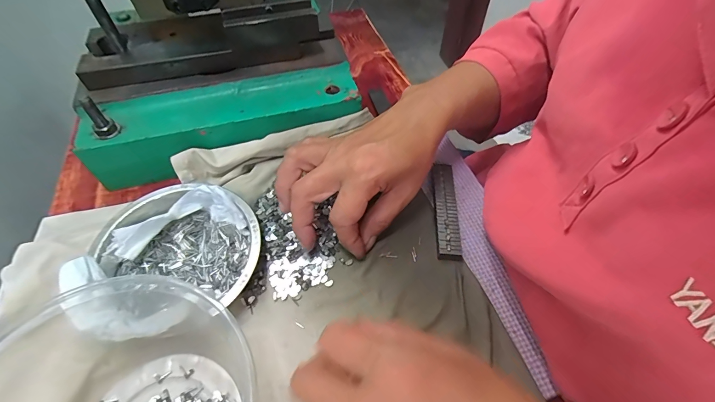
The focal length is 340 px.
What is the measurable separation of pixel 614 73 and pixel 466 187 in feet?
0.507

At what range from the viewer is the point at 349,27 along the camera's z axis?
1.748ft

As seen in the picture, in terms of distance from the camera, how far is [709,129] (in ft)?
0.430

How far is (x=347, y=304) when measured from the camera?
0.831ft

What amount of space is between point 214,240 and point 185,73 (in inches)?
6.51

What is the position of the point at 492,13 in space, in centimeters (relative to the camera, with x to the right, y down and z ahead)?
(59.3, -82.4, 150.6)

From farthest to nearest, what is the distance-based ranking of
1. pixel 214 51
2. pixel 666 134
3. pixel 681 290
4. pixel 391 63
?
pixel 391 63
pixel 214 51
pixel 666 134
pixel 681 290

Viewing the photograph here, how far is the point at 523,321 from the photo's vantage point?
9.84 inches

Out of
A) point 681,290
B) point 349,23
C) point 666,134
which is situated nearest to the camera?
point 681,290

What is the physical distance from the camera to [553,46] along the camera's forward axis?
0.305 meters

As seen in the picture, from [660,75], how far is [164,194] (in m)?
0.334

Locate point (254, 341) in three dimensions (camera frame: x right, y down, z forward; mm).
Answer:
(-72, 99, 240)

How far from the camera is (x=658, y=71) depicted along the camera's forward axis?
164 millimetres

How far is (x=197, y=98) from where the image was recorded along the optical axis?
0.322 meters

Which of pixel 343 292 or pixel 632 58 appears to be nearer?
pixel 632 58

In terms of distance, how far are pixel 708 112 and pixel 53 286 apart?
0.394 m

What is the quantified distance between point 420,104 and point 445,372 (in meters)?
0.199

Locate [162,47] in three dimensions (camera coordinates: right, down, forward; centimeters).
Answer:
(-18.3, -14.4, 32.0)

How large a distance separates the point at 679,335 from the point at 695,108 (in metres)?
0.089

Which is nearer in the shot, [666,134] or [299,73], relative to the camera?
[666,134]

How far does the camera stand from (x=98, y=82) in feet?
1.013

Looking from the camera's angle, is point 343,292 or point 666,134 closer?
point 666,134

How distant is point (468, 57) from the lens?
1.045ft
